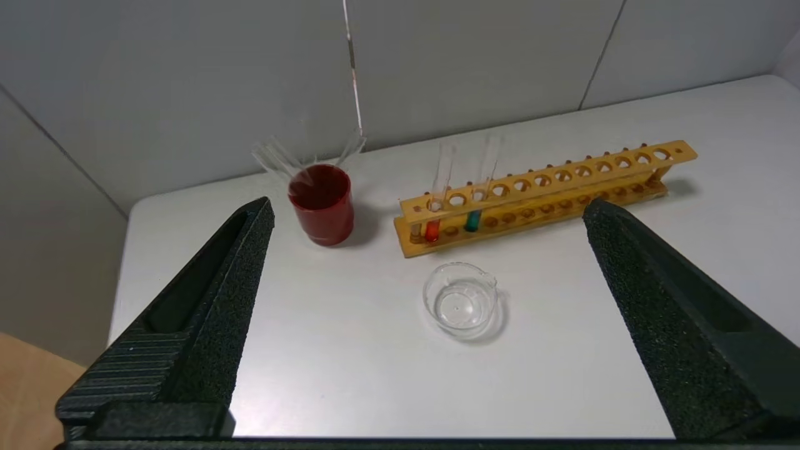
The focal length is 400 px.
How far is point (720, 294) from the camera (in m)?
0.081
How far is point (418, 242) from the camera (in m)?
0.559
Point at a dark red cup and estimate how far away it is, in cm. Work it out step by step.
Pixel: (320, 197)
Edge pixels: (316, 164), (326, 245)
Span in the image = √((326 - 316)² + (245 - 164)²) = 82 px
Physical span ≈ 11.4 cm
Distance = focal length · physical span / span in the image = 400 · 11.4 / 82 = 55.6 cm
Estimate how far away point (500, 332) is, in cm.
49.5
